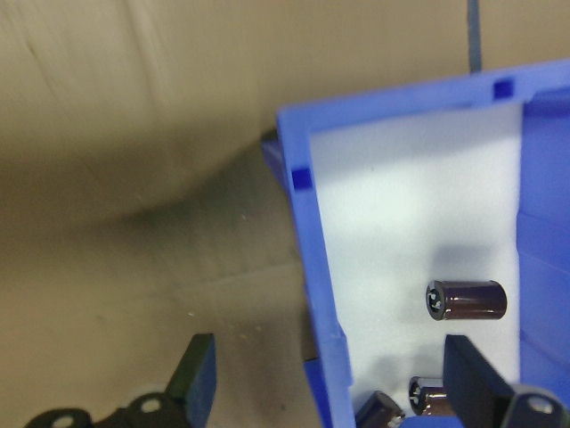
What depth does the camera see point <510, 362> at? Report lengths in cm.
Point <510, 362> sits about 37.3 cm away.
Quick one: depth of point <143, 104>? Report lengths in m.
0.283 m, roughly.
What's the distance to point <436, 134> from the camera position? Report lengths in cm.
Somewhere near 31.3 cm.
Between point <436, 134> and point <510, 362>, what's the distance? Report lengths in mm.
Somewhere around 223 mm.
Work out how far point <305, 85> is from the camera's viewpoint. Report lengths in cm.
Maybe 29.7 cm.
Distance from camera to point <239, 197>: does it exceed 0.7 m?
no
